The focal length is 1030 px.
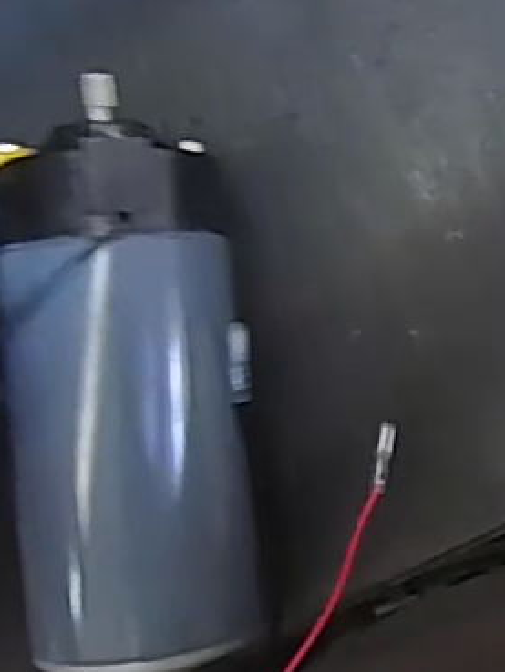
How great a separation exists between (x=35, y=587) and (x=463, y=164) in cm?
20.1

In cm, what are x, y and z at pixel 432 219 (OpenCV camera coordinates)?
(6.4, -4.1, 36.0)

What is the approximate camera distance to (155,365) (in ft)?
1.05

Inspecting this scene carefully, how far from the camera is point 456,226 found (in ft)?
1.18

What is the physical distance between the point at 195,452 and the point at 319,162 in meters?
0.11

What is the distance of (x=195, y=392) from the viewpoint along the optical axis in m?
0.33

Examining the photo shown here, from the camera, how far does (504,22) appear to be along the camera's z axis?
35.9 centimetres

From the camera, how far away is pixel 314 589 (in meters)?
0.35

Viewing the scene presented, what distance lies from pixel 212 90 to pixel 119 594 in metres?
0.17

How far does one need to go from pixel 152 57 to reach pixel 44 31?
0.04 m

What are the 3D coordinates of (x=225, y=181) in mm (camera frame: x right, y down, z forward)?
(-9, -53, 360)

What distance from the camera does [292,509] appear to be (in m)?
0.35

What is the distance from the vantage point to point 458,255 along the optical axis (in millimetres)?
360

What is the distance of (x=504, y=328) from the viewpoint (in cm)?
36.1

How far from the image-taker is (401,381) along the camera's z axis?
363 mm

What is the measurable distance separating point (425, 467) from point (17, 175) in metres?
0.17

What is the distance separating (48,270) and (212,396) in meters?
0.06

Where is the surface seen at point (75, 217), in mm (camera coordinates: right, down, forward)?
(-51, -34, 308)
